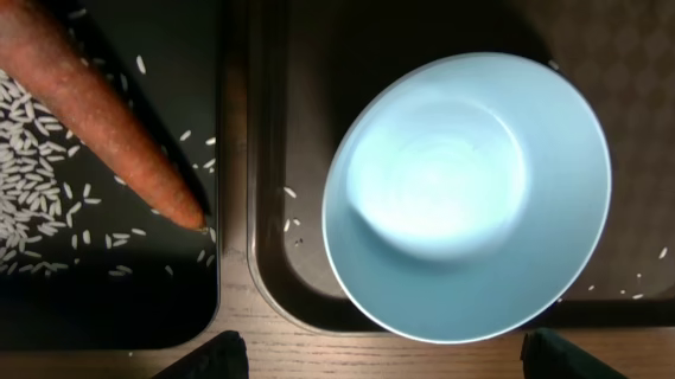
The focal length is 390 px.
The pale-blue bowl at (467, 191), compared to the black tray at (333, 46), appears on the right side in the image.
Considering only the image's vertical axis, the way the pale-blue bowl at (467, 191) lies from the carrot is down.
From the camera's view, relative to the carrot, the black tray at (333, 46) is on the right.
the depth move for the carrot to reach the pale-blue bowl at (467, 191), relative to the camera, is farther
